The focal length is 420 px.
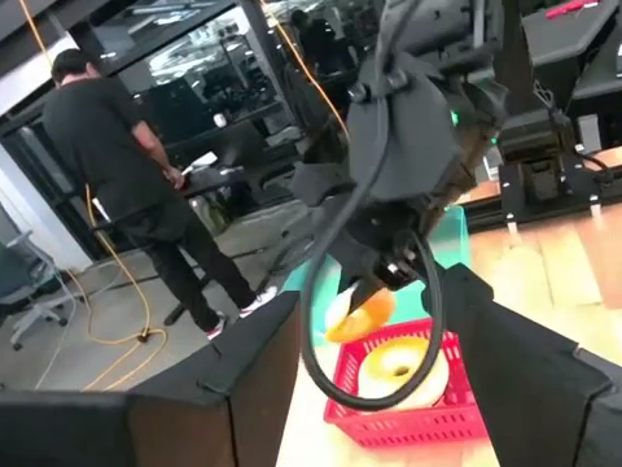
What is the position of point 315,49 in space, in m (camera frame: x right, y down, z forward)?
(0.041, -1.427, 3.273)

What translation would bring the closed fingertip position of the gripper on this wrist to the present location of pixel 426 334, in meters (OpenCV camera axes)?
(0.100, 0.081, 0.308)

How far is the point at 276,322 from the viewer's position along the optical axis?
0.085 meters

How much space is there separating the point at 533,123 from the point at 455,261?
0.199 metres

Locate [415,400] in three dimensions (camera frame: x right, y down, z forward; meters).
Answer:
(0.087, 0.139, 0.343)

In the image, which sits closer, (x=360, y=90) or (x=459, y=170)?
(x=459, y=170)

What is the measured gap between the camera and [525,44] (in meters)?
0.472

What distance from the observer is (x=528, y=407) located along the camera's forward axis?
69mm

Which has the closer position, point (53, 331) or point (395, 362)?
point (395, 362)

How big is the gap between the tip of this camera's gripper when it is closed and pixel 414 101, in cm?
14.7

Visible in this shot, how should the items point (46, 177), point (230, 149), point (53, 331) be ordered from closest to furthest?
point (230, 149), point (53, 331), point (46, 177)

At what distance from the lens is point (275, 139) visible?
2311mm

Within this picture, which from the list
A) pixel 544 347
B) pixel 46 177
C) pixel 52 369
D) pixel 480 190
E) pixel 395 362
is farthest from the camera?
pixel 46 177

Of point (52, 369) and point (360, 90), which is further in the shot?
point (52, 369)

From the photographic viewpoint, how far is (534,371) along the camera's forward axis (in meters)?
0.067

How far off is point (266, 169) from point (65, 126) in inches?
35.22

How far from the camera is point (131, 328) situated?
3004 mm

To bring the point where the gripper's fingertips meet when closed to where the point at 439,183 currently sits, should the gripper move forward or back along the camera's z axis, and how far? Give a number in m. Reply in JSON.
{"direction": "forward", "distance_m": 0.109}

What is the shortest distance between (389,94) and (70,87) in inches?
79.51

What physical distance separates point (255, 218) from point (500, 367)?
151.03 inches

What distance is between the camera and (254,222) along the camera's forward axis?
12.407 ft

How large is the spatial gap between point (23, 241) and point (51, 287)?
54.6cm

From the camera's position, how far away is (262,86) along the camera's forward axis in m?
3.550

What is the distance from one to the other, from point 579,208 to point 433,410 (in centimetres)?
38.2

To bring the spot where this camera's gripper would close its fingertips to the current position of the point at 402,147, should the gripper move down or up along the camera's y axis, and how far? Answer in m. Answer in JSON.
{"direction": "up", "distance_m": 0.067}

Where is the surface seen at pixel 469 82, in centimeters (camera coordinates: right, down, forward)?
(9.8, -9.3, 25.1)

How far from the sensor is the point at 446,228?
59.7 centimetres
